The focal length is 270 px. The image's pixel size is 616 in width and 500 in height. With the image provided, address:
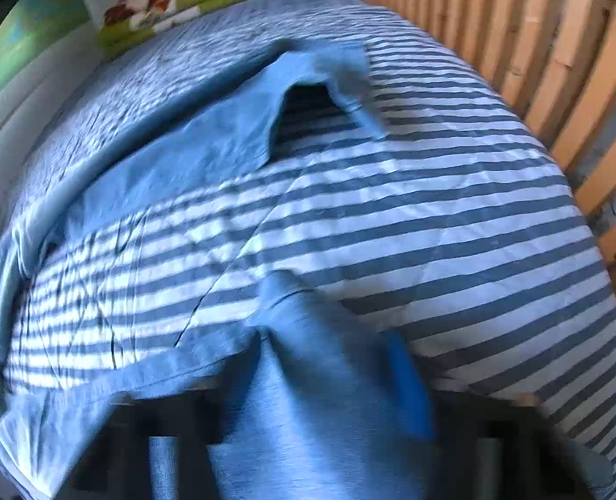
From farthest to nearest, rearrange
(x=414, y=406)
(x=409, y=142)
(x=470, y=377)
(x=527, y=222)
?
(x=409, y=142) > (x=527, y=222) > (x=470, y=377) > (x=414, y=406)

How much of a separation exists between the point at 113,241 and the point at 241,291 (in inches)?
6.13

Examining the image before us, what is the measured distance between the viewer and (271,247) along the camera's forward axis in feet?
0.58

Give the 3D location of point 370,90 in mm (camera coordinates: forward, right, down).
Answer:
(235, 61, -161)

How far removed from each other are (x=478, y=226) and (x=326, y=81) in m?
0.15

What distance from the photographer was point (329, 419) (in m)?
0.08

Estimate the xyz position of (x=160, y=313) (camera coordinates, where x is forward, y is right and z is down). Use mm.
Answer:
(169, -105, 44)

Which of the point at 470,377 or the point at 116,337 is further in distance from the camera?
the point at 116,337

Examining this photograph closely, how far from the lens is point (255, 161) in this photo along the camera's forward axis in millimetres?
210

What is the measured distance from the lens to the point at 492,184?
0.17m

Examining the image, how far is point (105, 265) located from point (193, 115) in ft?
0.56

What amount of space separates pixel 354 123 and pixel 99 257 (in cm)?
26.8

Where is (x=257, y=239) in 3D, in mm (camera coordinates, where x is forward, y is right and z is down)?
(181, -34, -7)

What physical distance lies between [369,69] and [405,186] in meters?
0.19

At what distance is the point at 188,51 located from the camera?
43.7cm

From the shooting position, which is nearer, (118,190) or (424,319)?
(424,319)

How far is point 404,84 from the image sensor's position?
0.24 meters

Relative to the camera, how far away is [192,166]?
21.8 centimetres

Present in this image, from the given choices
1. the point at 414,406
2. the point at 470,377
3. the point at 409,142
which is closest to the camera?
the point at 414,406

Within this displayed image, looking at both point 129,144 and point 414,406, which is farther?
point 129,144

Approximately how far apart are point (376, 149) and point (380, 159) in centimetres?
1.1

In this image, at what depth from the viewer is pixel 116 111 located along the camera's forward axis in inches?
14.47

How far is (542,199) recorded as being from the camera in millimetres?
151
